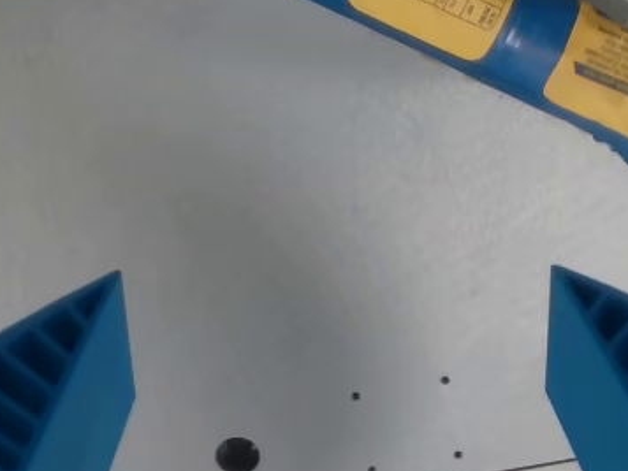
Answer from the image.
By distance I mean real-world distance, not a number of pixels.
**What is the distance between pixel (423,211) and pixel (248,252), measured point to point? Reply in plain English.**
Straight line: 66 millimeters.

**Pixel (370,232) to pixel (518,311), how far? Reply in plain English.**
Roughly 66 millimeters in a straight line.

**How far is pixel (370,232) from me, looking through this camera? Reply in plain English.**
That's 391 millimeters.

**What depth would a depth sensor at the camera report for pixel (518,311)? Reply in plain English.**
It's roughly 402 millimeters from the lens.

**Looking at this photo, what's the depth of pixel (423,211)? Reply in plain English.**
Roughly 388 millimeters from the viewpoint.

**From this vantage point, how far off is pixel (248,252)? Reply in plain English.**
395 millimeters.

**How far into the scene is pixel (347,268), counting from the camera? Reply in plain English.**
About 397 millimeters.

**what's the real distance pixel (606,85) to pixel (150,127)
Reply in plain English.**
Approximately 155 millimeters.

